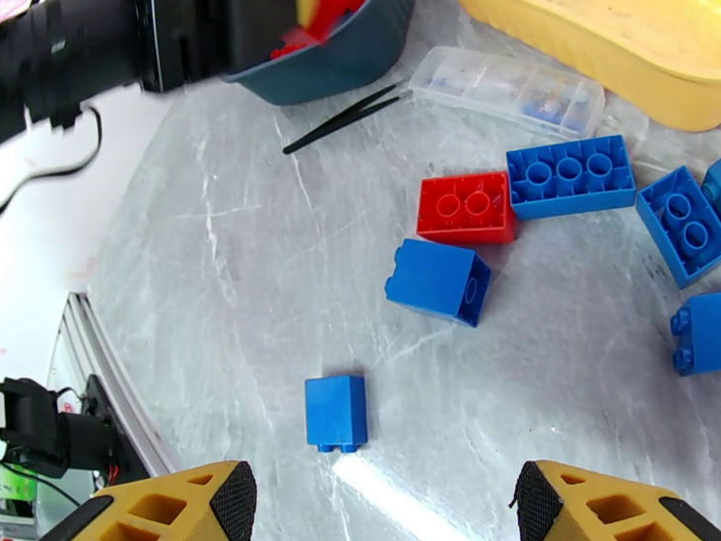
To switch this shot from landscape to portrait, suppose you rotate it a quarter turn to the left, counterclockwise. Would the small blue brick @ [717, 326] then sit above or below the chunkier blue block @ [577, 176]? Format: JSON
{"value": "above"}

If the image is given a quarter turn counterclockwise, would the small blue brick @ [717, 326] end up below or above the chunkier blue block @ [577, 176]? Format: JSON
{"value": "above"}

